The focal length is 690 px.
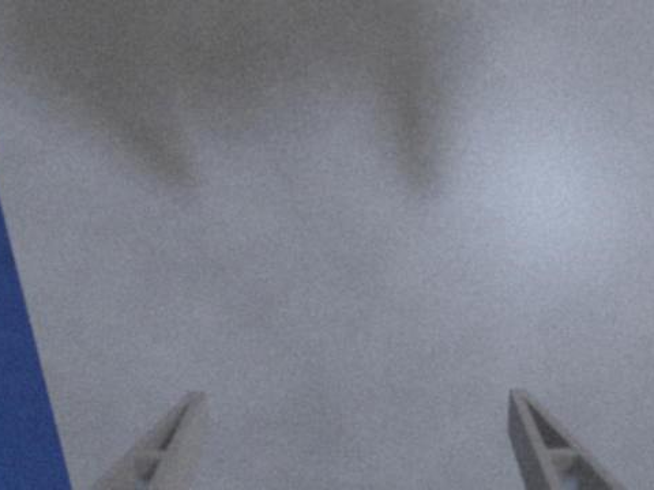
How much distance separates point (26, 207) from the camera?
195 millimetres

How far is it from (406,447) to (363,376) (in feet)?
0.099

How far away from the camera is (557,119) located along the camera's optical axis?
0.171 meters

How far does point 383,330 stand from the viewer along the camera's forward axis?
20.1 cm

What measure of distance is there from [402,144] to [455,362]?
0.069m

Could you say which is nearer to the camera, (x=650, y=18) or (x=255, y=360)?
(x=650, y=18)

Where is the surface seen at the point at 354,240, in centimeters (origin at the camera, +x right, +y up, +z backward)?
(0.8, 0.1, -19.0)

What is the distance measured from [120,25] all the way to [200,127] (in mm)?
31

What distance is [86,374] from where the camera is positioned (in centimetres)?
21.7

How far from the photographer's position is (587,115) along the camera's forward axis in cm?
17.0

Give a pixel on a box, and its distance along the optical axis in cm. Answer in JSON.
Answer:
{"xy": [378, 223], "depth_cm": 18.7}

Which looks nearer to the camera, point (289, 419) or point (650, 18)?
point (650, 18)

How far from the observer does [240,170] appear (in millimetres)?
184

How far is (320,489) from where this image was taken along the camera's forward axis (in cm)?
22.8

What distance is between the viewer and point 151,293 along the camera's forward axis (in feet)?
0.665

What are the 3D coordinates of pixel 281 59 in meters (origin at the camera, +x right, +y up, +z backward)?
(-0.011, 0.046, -0.171)

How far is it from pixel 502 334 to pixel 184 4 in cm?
12.4
